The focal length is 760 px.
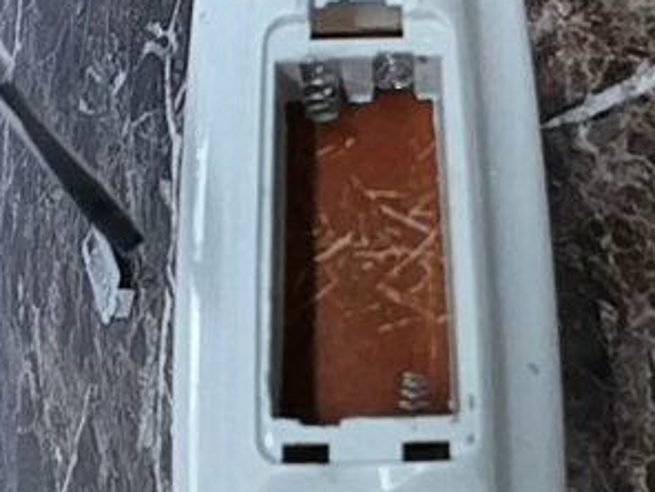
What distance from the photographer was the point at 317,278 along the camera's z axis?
0.315 ft

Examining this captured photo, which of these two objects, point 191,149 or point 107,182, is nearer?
point 191,149

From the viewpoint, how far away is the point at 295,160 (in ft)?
0.330

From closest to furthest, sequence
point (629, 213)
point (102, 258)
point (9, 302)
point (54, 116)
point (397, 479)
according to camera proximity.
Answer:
point (397, 479) < point (629, 213) < point (102, 258) < point (54, 116) < point (9, 302)

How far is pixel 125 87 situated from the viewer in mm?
309

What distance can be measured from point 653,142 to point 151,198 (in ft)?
0.649

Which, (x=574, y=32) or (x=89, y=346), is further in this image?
(x=89, y=346)

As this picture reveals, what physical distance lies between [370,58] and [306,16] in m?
0.011

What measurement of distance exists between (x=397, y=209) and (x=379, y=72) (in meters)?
0.018

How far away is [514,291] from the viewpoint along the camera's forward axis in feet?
0.298

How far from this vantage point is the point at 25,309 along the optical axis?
1.335ft

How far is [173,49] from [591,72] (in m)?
0.181

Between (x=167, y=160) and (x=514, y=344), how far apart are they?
0.203m

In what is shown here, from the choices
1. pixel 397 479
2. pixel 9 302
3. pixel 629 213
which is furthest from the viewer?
pixel 9 302

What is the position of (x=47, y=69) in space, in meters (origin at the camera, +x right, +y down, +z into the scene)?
(-0.161, -0.099, 0.406)

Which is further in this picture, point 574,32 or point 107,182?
point 107,182

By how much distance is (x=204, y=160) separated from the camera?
0.322ft

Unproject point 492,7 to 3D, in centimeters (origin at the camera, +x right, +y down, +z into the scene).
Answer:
(2.3, -3.3, 10.0)

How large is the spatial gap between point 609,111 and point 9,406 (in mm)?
406

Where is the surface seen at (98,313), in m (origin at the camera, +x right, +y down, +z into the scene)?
(-0.098, 0.029, 0.314)

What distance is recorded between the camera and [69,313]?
34.6 cm

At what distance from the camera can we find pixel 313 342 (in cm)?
9.3

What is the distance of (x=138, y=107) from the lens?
0.295 metres
